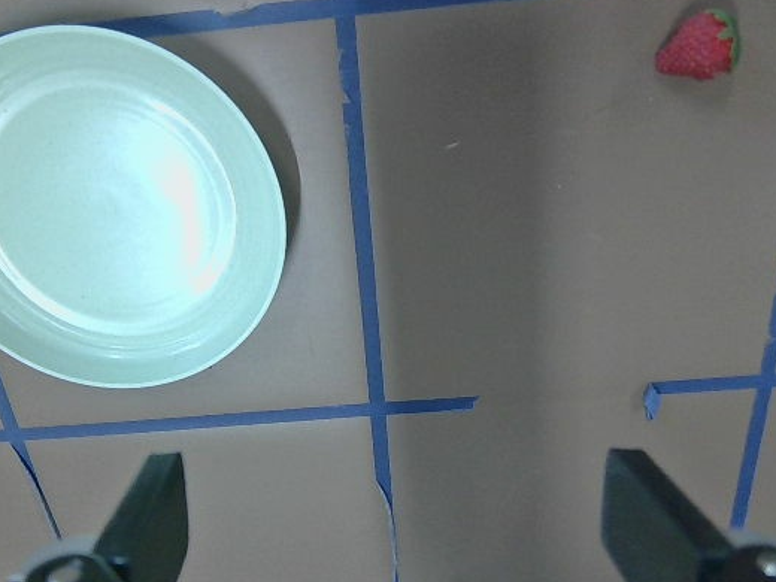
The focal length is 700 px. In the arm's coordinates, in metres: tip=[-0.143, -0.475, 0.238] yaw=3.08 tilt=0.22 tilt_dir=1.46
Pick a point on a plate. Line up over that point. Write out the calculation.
Plate: at (97, 211)
Spot straight below the gripper: (376, 186)
Error right in the picture ≈ -0.151 m
Error up in the picture ≈ -0.008 m
Picture right, in the arm's axes = (cos(yaw), sin(yaw)) = (cos(3.08), sin(3.08)) = (-0.998, 0.062)
Picture up, in the arm's axes = (-sin(yaw), cos(yaw)) = (-0.062, -0.998)
Move = error right × picture right + error up × picture up = -0.151 × (-0.998, 0.062) + (-0.008) × (-0.062, -0.998) = (0.151, -0.001) m
Target = tip + move = (-0.143, -0.475) + (0.151, -0.001) = (0.008, -0.476) m
Length of the move = √(0.151² + (-0.001)²) = 0.151 m
Lined up to begin with (within 0.02 m)? 0.151 ≥ 0.02, so no
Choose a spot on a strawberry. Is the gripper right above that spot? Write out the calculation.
Strawberry: at (700, 52)
Spot straight below the gripper: (376, 186)
Error right in the picture ≈ 0.148 m
Error up in the picture ≈ 0.067 m
Picture right, in the arm's axes = (cos(yaw), sin(yaw)) = (cos(3.08), sin(3.08)) = (-0.998, 0.062)
Picture up, in the arm's axes = (-sin(yaw), cos(yaw)) = (-0.062, -0.998)
Move = error right × picture right + error up × picture up = 0.148 × (-0.998, 0.062) + 0.067 × (-0.062, -0.998) = (-0.152, -0.058) m
Target = tip + move = (-0.143, -0.475) + (-0.152, -0.058) = (-0.295, -0.533) m
Length of the move = √((-0.152)² + (-0.058)²) = 0.163 m
Lined up (within 0.02 m)? 0.163 ≥ 0.02, so no
